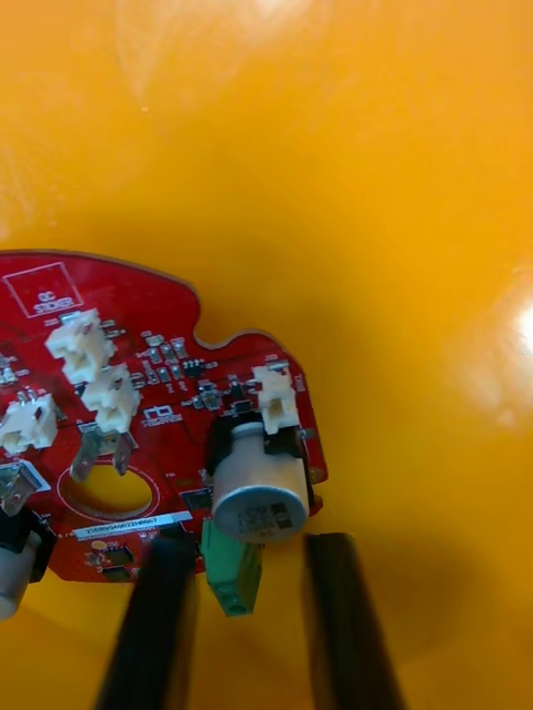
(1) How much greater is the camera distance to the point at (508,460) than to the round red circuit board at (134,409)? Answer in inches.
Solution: 0.9
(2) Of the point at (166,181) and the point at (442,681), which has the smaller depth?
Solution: point at (166,181)
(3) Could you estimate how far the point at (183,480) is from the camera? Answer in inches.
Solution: 3.6
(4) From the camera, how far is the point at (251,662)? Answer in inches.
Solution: 5.2
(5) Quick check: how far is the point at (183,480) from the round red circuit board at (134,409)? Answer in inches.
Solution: 1.0
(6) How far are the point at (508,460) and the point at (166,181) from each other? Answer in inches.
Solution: 3.6
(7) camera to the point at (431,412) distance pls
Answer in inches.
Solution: 3.6
